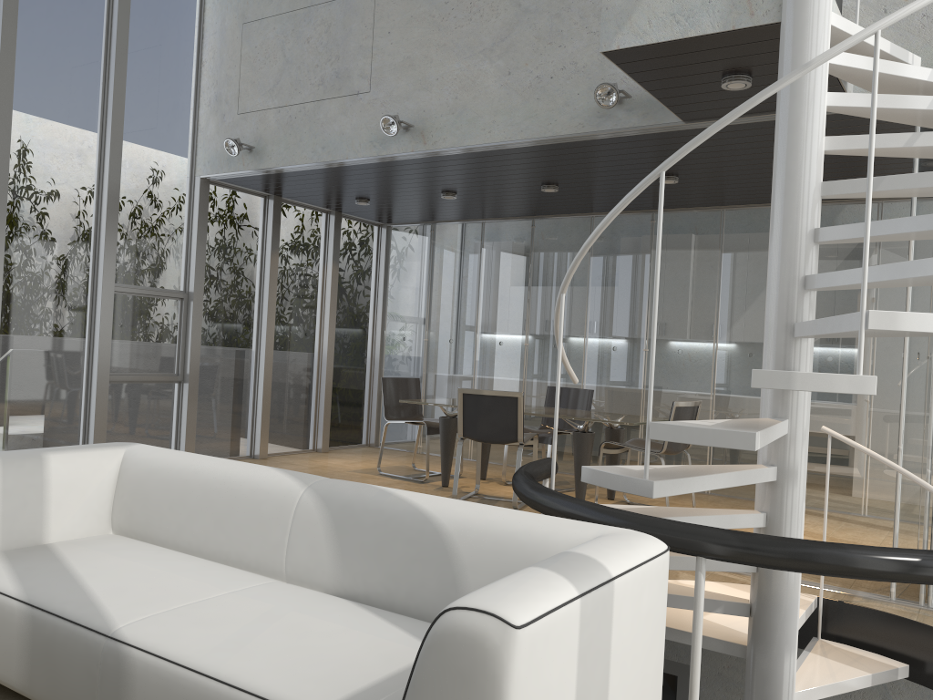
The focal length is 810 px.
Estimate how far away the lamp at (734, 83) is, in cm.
419.0
